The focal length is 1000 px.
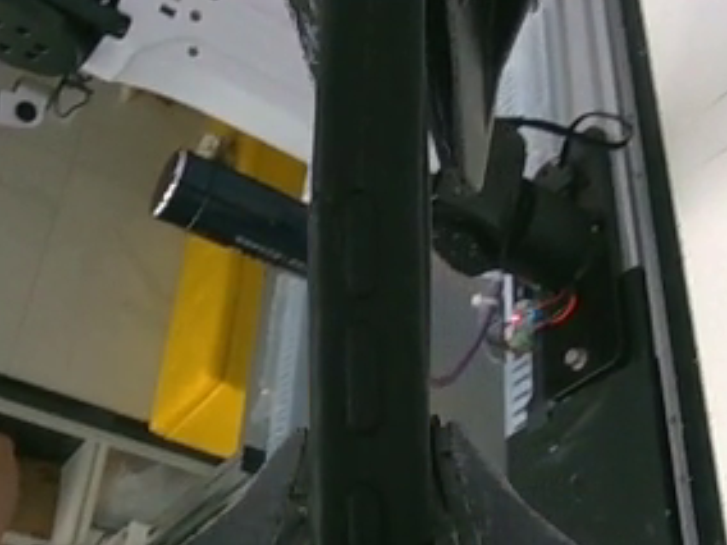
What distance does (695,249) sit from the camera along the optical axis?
56.8 cm

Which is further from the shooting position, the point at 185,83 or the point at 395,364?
the point at 185,83

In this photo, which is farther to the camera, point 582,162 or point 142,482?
point 142,482

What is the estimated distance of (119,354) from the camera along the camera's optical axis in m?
2.879

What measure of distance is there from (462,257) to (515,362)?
3.56 inches

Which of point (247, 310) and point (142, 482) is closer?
point (247, 310)

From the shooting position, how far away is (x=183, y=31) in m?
0.499

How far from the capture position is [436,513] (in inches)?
3.93

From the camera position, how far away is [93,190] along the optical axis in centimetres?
303.1

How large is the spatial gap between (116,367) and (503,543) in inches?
113.10

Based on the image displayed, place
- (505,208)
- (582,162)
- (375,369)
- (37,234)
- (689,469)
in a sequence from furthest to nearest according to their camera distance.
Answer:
(37,234), (582,162), (505,208), (689,469), (375,369)

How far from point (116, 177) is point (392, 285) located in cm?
309.9

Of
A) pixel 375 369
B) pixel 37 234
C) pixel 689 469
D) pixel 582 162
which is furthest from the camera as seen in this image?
pixel 37 234

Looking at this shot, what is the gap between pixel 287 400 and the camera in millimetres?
998

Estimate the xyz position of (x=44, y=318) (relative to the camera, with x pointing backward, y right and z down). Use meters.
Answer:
(-2.811, -0.892, 0.130)

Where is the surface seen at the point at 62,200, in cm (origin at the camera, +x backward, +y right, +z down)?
(-297.2, -88.5, -20.9)

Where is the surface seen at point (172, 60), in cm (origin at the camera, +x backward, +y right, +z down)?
(-50.7, -9.5, -10.6)

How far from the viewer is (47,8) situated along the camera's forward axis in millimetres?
462

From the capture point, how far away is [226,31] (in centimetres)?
51.0

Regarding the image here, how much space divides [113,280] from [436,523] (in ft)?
9.686

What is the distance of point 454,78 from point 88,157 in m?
3.015

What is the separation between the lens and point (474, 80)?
0.205m

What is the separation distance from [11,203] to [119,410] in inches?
26.45
